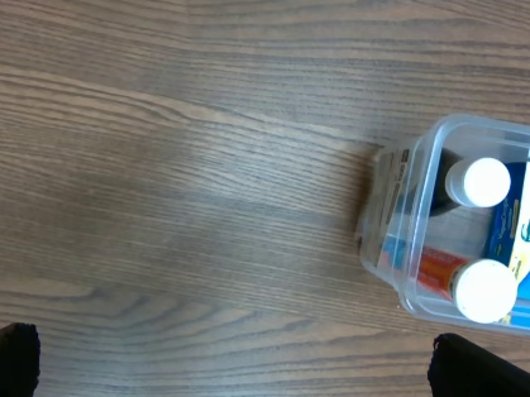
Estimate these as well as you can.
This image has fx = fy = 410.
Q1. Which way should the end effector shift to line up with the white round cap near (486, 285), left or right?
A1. Right

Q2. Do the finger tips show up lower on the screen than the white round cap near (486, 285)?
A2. Yes

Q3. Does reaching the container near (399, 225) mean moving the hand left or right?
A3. Right

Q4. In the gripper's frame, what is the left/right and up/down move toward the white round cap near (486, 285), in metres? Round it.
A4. 0.14 m right, 0.06 m down

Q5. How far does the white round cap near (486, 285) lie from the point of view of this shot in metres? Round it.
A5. Roughly 0.22 m

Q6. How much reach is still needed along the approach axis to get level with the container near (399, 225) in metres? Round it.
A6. Roughly 0.17 m

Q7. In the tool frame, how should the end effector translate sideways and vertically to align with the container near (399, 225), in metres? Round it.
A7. 0.11 m right, 0.06 m down

